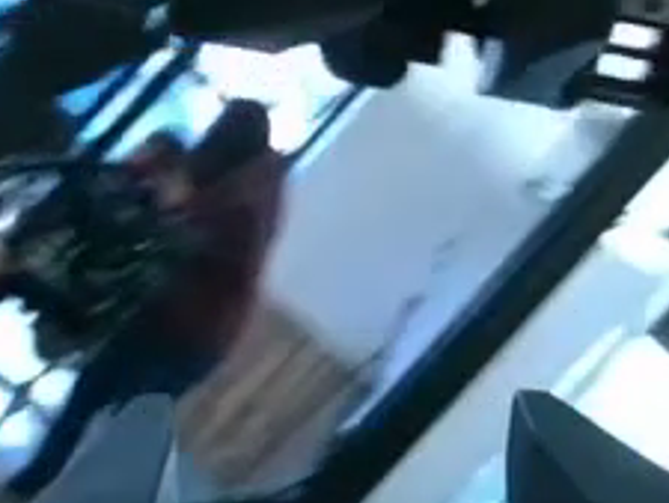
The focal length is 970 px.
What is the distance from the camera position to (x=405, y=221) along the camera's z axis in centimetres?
477.9

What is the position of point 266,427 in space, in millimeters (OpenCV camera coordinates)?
(-376, 939, 5115)

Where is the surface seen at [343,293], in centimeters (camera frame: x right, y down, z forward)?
(3.1, 21.0, 482.0)

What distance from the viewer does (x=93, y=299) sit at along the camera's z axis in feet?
7.156

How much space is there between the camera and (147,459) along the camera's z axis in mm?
88

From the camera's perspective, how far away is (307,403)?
5.147 meters

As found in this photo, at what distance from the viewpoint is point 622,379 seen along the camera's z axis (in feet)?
16.467

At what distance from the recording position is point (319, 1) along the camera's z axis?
0.655 feet

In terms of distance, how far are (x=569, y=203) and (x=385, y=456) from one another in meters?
0.228

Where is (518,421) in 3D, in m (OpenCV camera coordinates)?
(0.019, 0.018, 0.101)

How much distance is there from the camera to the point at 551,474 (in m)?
0.090

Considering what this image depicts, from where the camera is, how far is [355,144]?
4712 mm

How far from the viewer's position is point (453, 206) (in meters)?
4.778
